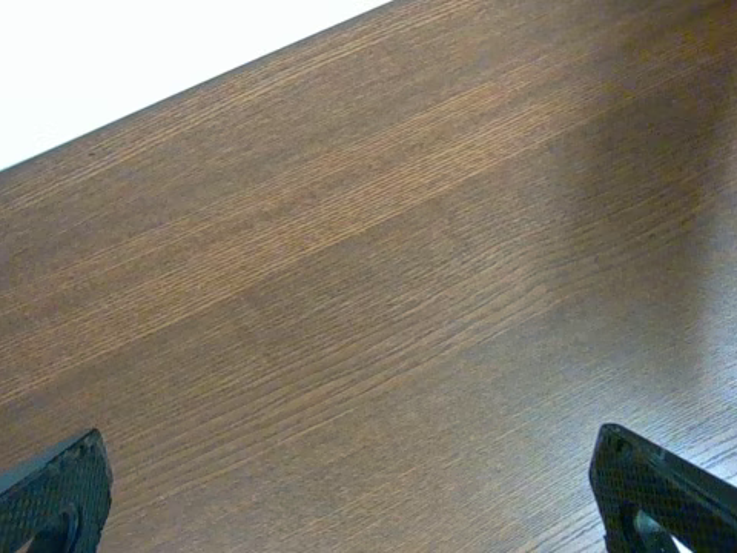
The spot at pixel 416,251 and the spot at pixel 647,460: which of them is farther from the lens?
the spot at pixel 416,251
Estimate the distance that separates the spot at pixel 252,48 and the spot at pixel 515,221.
approximately 8.9 inches
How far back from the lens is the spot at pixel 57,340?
approximately 12.8 inches
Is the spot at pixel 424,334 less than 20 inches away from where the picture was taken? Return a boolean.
true
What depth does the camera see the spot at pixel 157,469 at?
approximately 12.5 inches
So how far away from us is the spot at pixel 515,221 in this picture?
approximately 14.1 inches
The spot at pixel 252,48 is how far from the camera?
approximately 13.9 inches
